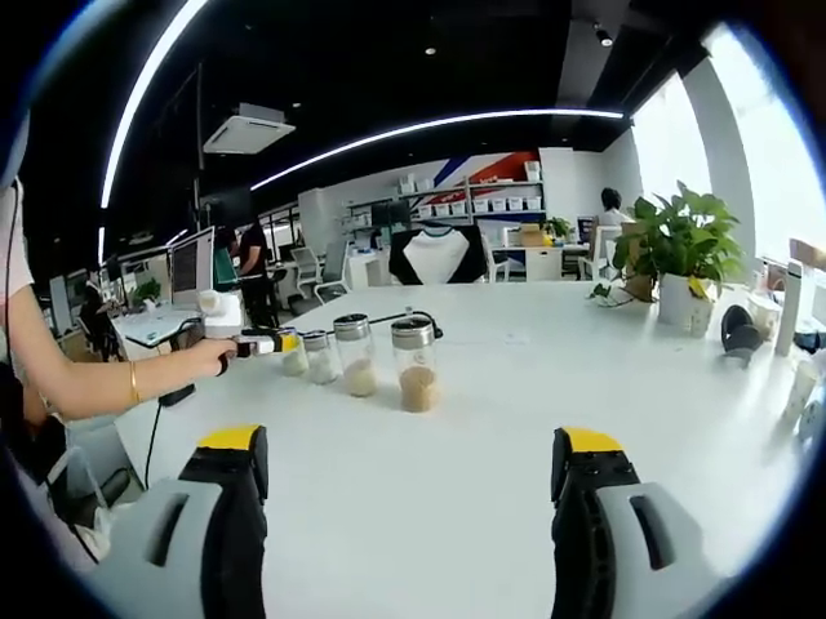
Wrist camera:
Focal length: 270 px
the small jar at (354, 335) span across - 5 cm.
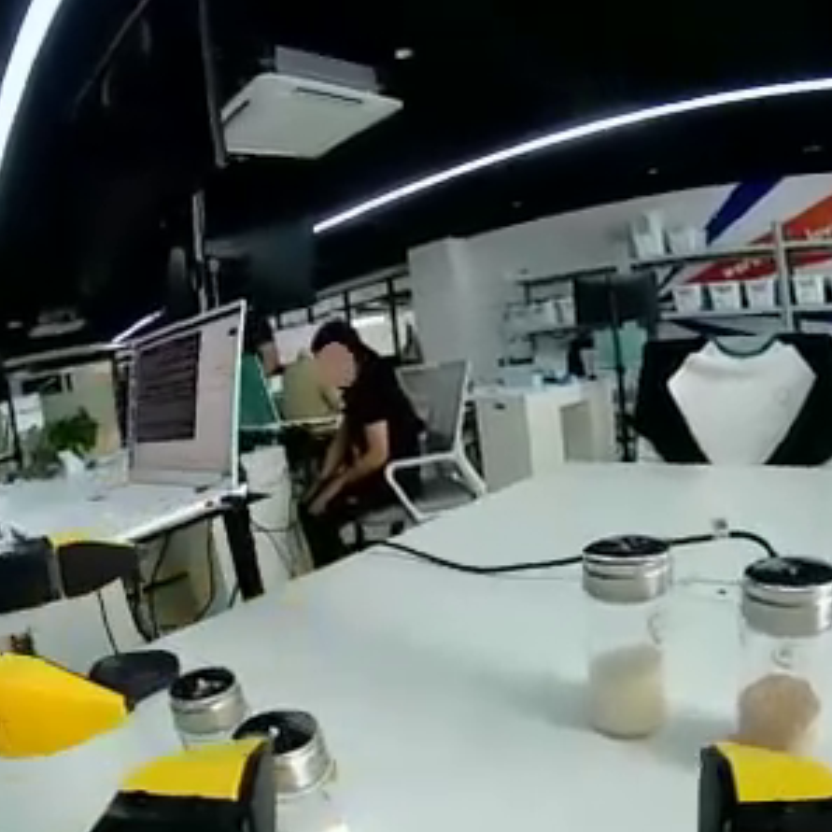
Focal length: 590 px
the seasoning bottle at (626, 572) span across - 5 cm.
